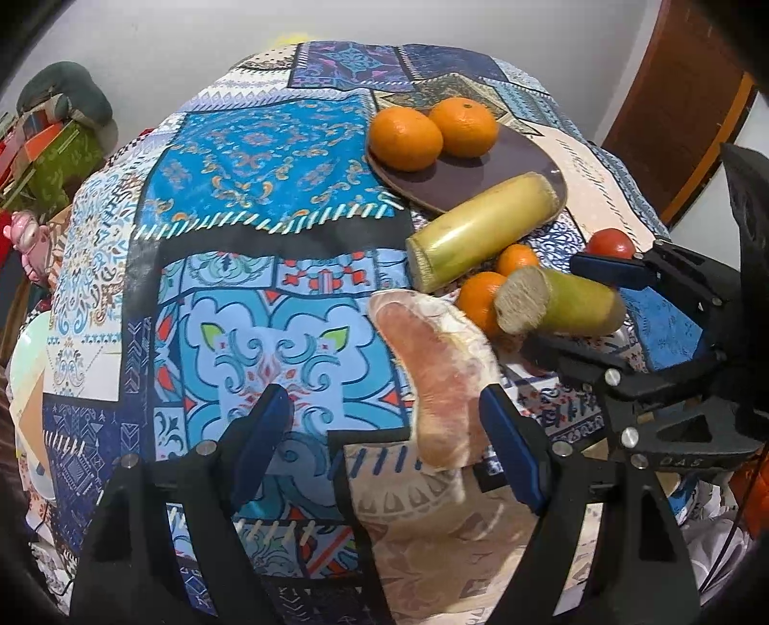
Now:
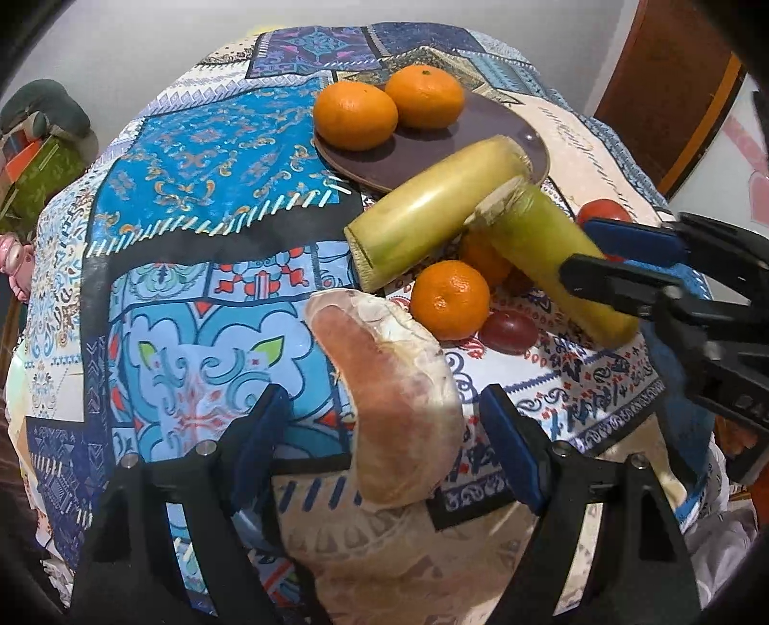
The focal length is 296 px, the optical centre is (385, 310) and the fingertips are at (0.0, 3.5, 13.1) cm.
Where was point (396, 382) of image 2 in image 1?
[452, 365]
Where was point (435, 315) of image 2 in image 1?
[480, 315]
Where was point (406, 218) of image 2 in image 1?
[462, 236]
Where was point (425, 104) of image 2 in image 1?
[465, 135]
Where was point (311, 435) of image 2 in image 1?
[375, 411]
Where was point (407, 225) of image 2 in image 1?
[462, 242]
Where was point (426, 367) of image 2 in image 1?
[477, 353]
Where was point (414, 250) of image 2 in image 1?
[463, 262]
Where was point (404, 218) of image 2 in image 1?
[460, 236]
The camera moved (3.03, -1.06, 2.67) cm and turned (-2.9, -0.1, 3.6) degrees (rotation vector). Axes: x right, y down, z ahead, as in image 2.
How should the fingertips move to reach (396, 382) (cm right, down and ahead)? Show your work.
Same point in image 1: (452, 365)
Lens distortion: small
With the camera's turn undone = (452, 365) rotated by (2.9, 0.1, -3.6) degrees = (455, 345)
Disparity in x = 455 - 396 = 59 px
Pixels from centre = 455 - 385 = 70 px
Depth = (focal length * move right - pixels from centre * move ahead) / disparity = (296 * 3.03 - 70 * 2.67) / 59 = (896.88 - 186.9) / 59 = 709.98 / 59 = 12.0 cm
Right of the camera = (x - centre x) * depth / focal length = (396 - 385) * 12.0 / 296 = 0.4 cm
Down from the camera = (y - centre y) * depth / focal length = (382 - 310) * 12.0 / 296 = 2.9 cm
Offset = (right, down, depth) - fingertips = (0.4, 2.9, 12.0) - (0.0, 3.5, 13.1) = (0.4, -0.6, -1.1) cm
Between the fingers? yes
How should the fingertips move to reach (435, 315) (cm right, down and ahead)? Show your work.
Same point in image 1: (480, 315)
Lens distortion: too large to triangulate
Estimated depth ≈ 12.6 cm
Right of the camera = (x - centre x) * depth / focal length = (435 - 385) * 12.6 / 296 = 2.1 cm
Down from the camera = (y - centre y) * depth / focal length = (315 - 310) * 12.6 / 296 = 0.2 cm
Offset = (right, down, depth) - fingertips = (2.1, 0.2, 12.6) - (0.0, 3.5, 13.1) = (2.1, -3.3, -0.5) cm
Between the fingers? no
